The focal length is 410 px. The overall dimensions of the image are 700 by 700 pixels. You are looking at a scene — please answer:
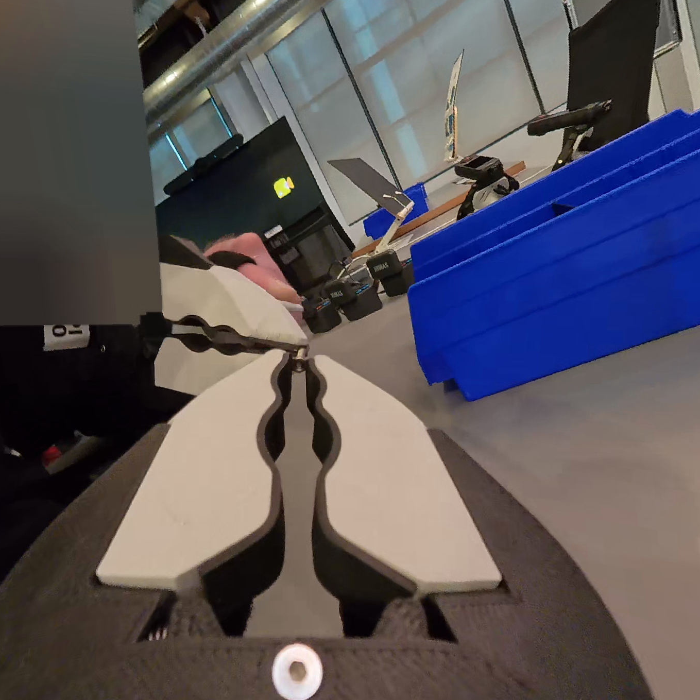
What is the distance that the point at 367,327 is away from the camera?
0.712 metres

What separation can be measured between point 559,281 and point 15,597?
0.967 ft

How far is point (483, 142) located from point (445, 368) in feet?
17.077

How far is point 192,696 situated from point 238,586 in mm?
23

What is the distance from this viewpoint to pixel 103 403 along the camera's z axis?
0.342 metres

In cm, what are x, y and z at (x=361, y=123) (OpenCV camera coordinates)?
(6.9, -246.5, 485.9)

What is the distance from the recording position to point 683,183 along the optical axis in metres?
0.251

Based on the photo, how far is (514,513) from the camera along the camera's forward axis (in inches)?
3.06

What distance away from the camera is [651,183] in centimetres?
25.2

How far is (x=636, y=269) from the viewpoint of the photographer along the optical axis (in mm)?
273

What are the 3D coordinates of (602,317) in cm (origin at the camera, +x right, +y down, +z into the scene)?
(15.5, -1.8, 28.8)

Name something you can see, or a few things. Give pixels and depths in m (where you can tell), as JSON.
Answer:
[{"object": "nut", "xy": [301, 360]}, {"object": "monitor", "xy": [611, 58], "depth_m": 1.121}, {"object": "dark screen", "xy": [247, 192], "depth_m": 3.852}]

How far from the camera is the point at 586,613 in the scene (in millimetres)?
63

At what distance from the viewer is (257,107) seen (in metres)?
4.587
